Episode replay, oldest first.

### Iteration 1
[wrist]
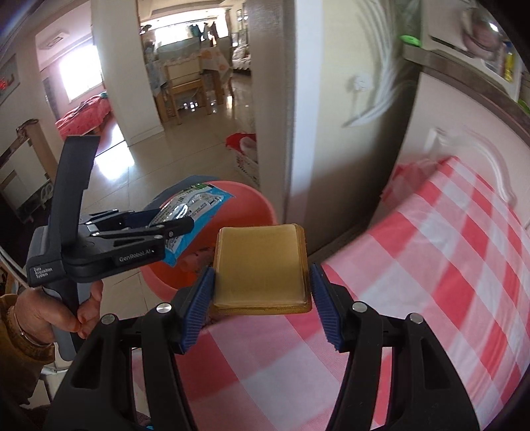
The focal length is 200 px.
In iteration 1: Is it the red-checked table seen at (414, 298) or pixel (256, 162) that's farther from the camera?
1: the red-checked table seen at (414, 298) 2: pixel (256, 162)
2

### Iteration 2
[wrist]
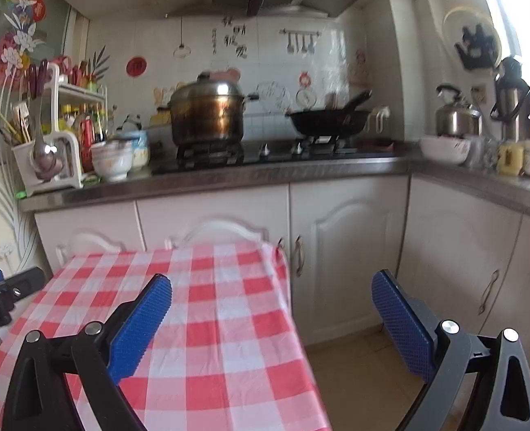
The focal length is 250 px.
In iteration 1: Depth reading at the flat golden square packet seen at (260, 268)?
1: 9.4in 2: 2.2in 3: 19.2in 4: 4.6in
4
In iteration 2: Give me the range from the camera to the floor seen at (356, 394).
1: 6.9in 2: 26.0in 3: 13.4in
2
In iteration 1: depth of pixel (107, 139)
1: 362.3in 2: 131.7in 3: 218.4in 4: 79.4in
4
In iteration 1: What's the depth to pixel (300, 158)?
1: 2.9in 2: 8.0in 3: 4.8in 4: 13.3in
4
